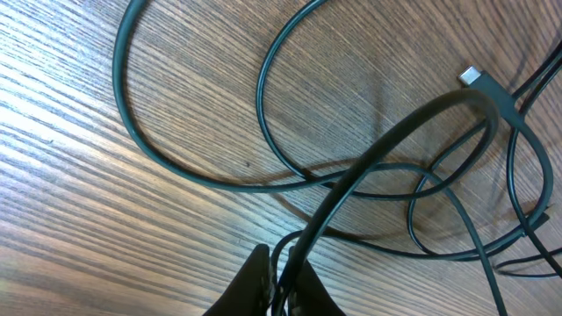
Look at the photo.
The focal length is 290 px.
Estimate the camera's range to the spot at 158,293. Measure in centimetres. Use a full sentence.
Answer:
The camera is separated from the spot at 158,293 by 20.1 centimetres.
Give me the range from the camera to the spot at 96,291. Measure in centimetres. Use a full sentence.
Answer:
Measured from the camera, the spot at 96,291 is 19.0 centimetres away.
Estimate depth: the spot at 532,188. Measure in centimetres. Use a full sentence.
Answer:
In this image, the depth of the spot at 532,188 is roughly 20.9 centimetres.
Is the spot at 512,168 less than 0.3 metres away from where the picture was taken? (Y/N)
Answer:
Y.
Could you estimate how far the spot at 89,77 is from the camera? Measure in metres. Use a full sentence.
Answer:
The spot at 89,77 sits 0.117 metres from the camera.
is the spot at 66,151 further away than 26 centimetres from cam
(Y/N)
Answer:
N.
